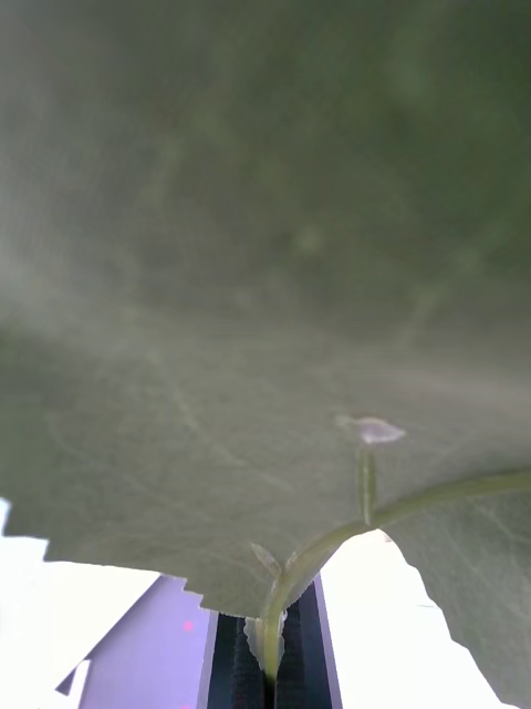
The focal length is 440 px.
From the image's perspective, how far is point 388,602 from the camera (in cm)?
44.1

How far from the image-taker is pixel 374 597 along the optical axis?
458 mm

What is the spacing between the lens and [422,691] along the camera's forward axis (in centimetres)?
36.0

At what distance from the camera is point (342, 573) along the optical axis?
1.699 feet

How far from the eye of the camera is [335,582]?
0.517 meters

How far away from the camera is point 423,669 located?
37.0 cm

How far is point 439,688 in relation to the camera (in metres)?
0.352

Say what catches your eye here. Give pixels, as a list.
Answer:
- thin green stem (333, 542)
- broad green leaf (267, 276)

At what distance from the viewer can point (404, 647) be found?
0.397 meters
